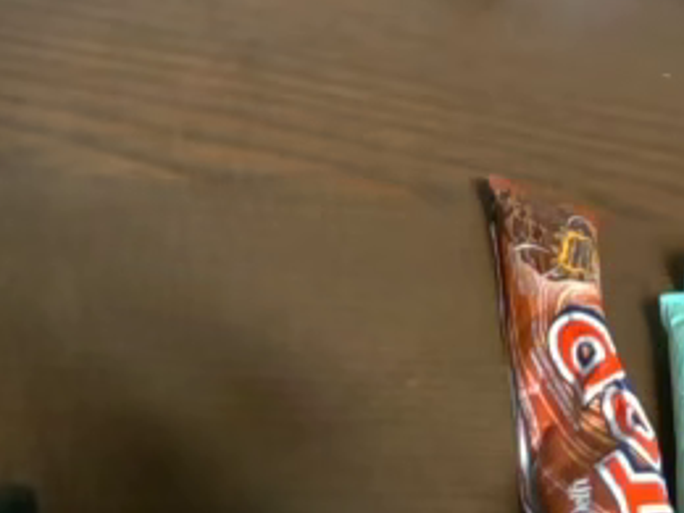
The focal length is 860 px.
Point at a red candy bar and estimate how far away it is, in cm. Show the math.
Position in the image: (590, 459)
Endpoints: (519, 426), (633, 396)
Size in the image = √((633 - 519)² + (426 - 396)²) = 118 px
Physical size ≈ 4.0 cm
Depth = focal length · physical size / size in the image = 860 · 4.0 / 118 = 29.2 cm
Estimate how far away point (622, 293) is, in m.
0.352
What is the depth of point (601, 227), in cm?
37.2
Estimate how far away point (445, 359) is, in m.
0.305
